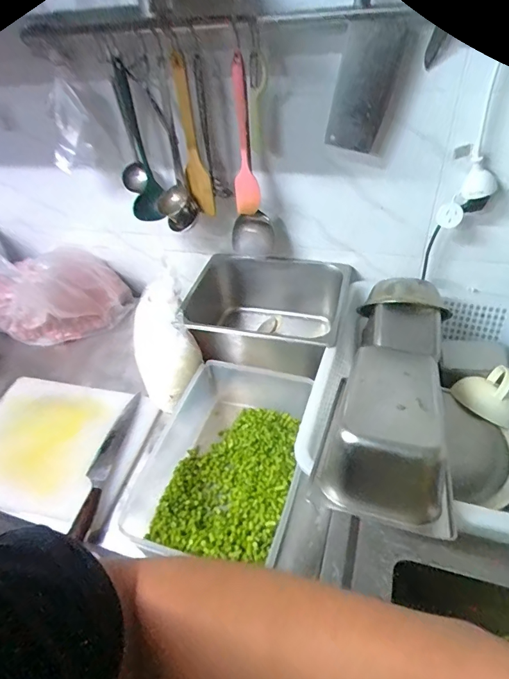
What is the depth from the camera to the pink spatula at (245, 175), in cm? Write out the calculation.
Edges: (235, 53), (249, 216)
Physical size parallel to the image plane ≈ 29.7 cm
Size in pixels = √((249 - 235)² + (216 - 53)²) = 164 px
Focal length ≈ 420 px
Depth = focal length × physical size / size in pixels = 420 × 29.7 / 164 = 76.1 cm
